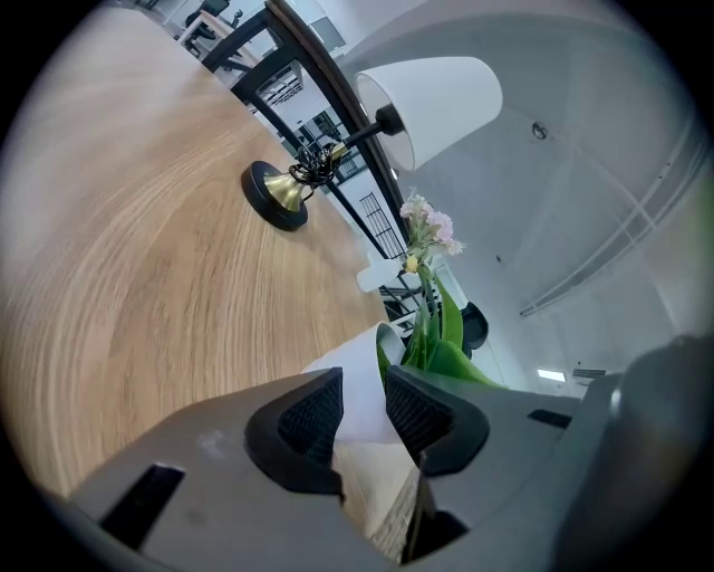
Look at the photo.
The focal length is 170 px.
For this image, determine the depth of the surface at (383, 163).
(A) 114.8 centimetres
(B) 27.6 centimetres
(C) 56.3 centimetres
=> C
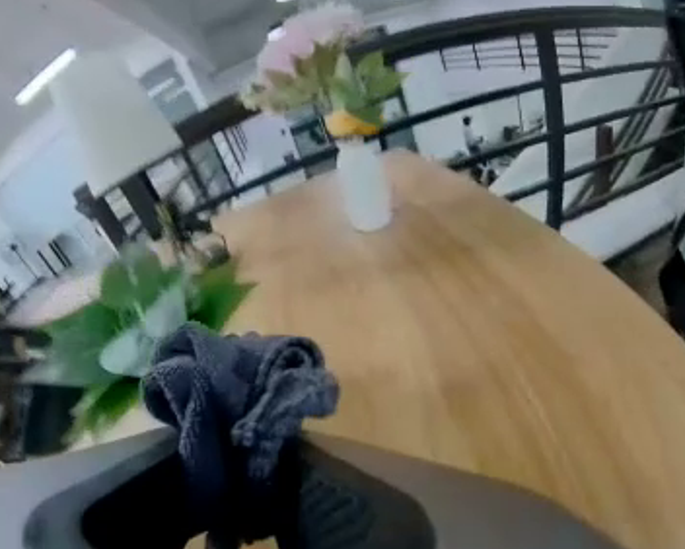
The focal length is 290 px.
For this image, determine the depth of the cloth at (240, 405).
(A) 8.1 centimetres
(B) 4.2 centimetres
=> A
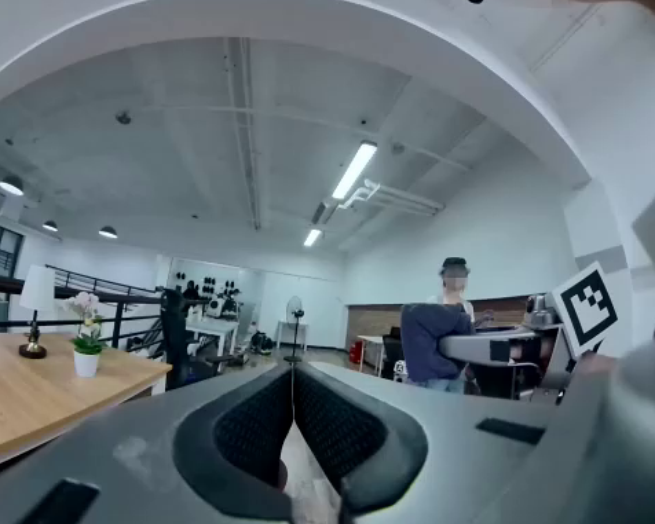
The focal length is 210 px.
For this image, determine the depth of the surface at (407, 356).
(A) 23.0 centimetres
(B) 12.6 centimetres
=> A
